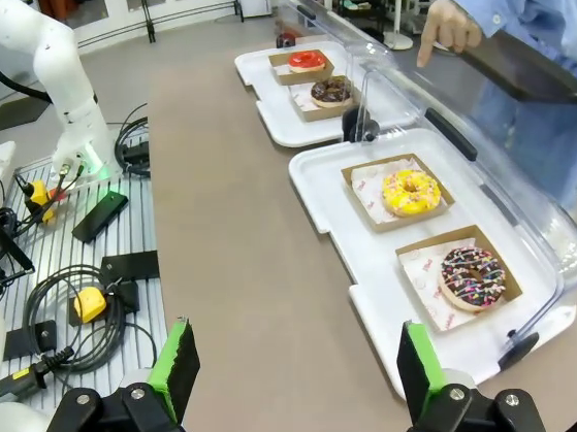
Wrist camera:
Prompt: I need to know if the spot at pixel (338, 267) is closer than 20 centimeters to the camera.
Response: Nope

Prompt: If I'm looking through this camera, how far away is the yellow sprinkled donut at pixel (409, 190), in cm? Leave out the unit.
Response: 57.9

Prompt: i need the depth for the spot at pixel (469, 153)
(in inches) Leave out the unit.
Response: 14.2

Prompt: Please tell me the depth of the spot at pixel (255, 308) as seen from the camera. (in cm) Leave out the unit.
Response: 47.7

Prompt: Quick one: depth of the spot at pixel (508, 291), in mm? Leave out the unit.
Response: 423

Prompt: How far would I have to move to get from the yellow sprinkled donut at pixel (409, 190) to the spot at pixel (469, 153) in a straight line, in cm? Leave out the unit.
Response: 21.9

